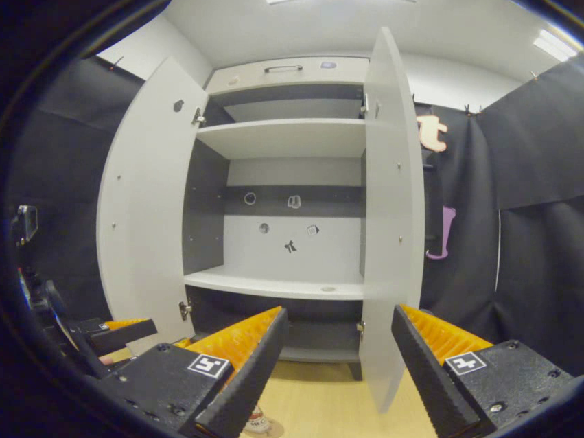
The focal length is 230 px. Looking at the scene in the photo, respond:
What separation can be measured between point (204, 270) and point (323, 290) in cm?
40.0

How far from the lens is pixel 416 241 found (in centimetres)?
19.7

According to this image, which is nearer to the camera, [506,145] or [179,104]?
[179,104]

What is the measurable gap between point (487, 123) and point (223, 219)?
135.7 centimetres

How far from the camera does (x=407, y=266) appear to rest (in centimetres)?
20.7

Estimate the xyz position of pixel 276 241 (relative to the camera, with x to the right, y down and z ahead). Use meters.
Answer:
(-0.056, 0.090, 0.788)

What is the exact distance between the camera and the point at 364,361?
1.293ft

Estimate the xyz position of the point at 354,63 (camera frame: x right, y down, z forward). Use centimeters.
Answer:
(14.8, -51.1, 46.4)

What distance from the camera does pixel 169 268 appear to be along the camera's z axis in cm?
48.4

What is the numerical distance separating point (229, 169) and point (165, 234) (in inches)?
16.94

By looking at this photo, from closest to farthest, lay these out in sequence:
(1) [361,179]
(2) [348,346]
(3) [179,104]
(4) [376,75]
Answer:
(4) [376,75], (3) [179,104], (2) [348,346], (1) [361,179]

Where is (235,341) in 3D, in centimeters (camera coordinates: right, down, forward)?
(-3.4, 7.4, 10.0)

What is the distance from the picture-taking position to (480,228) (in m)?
0.765

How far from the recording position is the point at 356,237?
737 mm

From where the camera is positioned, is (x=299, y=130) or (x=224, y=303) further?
(x=224, y=303)

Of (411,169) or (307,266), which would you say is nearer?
(411,169)

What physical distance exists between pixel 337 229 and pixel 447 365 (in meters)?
0.704

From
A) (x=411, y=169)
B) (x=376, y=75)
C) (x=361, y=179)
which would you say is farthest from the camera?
(x=361, y=179)

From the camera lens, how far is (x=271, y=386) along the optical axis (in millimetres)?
472

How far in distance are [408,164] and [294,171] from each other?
587mm

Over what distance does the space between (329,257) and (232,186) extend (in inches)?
18.30

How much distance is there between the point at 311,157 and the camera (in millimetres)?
759

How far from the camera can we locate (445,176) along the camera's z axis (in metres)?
0.837
